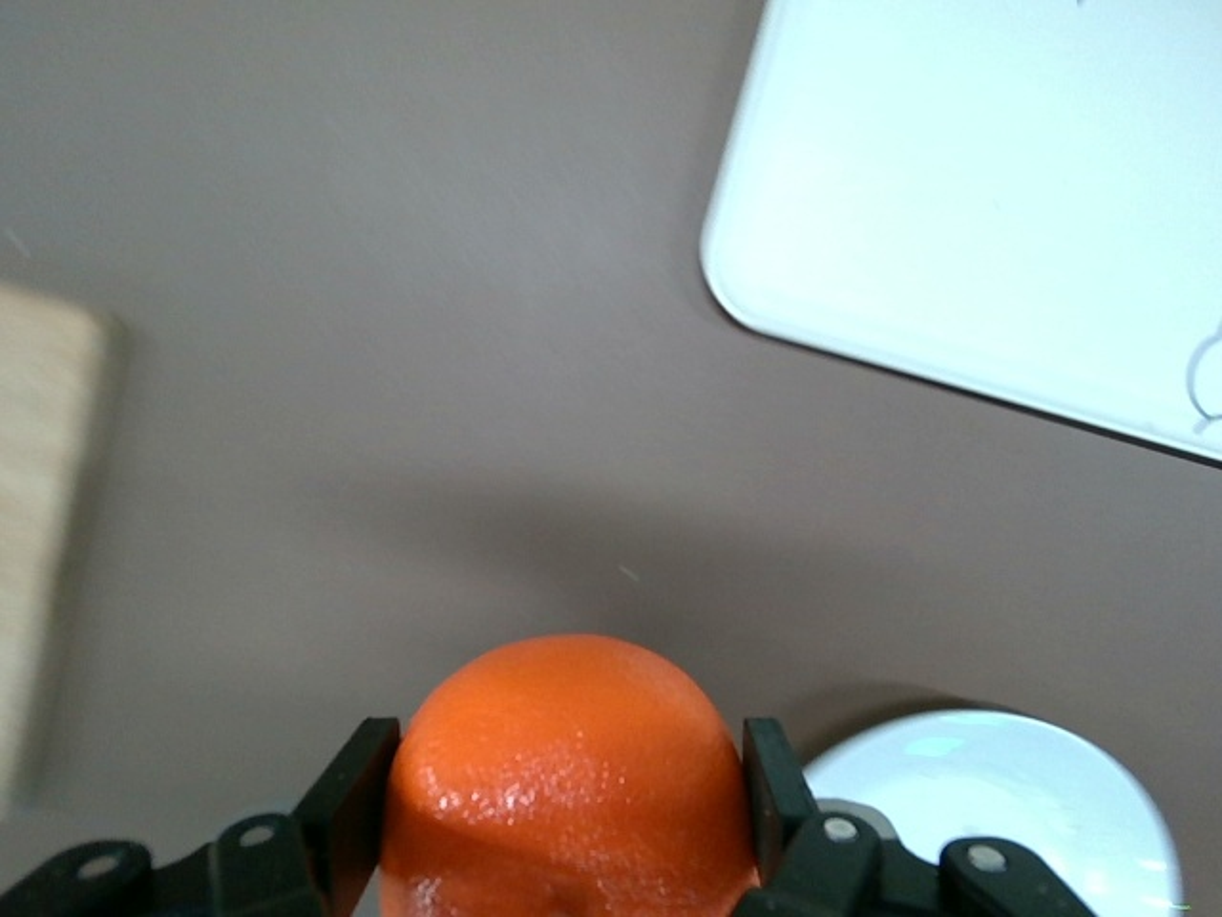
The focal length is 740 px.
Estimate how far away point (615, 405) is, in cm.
34.9
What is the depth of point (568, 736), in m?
0.133
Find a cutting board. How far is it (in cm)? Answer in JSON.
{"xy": [58, 348], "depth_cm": 31.9}
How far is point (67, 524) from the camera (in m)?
0.335
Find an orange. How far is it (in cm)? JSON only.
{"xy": [566, 774], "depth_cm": 12.9}
